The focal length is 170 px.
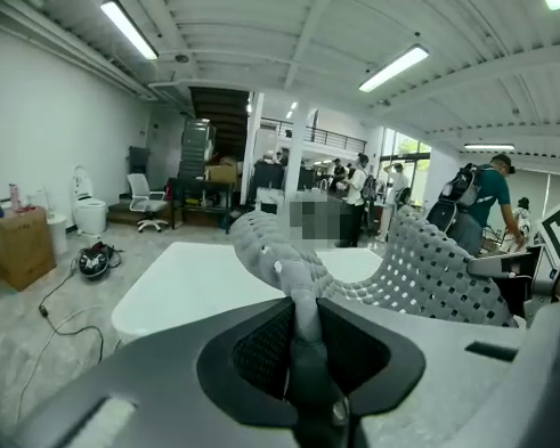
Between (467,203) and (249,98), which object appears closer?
(467,203)

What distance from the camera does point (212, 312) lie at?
616 millimetres

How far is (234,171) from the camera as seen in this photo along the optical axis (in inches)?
119.69

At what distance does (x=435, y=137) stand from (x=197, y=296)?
5313 mm

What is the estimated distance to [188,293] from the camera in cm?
69.0

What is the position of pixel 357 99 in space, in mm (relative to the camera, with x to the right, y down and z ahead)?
(1466, -2479, 2696)

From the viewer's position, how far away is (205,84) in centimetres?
255.7

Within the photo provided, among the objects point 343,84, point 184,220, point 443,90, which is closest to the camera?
point 443,90

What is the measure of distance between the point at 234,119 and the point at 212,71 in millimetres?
1301

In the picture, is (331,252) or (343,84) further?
(343,84)

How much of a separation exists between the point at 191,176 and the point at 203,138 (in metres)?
0.753

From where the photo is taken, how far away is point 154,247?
2.039 m

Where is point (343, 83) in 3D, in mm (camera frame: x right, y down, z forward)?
(1014, -2404, 2271)

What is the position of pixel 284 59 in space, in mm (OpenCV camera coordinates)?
(-19, -2132, 1708)

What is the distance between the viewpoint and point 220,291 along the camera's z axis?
0.745 meters

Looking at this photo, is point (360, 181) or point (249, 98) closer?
point (360, 181)

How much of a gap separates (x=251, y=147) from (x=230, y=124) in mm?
1224

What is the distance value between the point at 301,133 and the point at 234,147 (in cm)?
205.0

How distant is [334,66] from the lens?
187.7 centimetres

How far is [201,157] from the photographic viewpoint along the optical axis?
10.121ft

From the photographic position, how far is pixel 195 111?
3330mm

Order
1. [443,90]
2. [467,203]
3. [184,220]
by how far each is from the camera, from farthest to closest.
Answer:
[184,220]
[443,90]
[467,203]

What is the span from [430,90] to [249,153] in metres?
3.264
